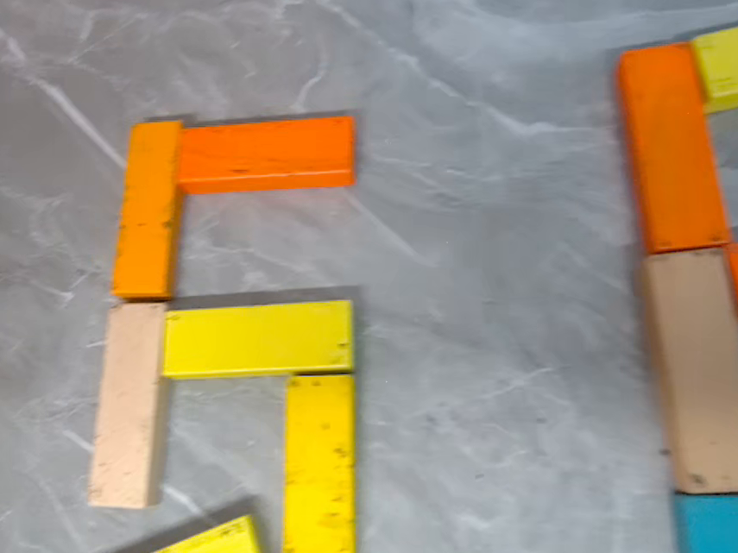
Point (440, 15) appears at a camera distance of 32.2 cm.
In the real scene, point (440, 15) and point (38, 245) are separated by 24.6 cm, point to point.
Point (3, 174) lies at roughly 32.9 cm from the camera.
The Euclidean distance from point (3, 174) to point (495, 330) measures 28.7 cm.
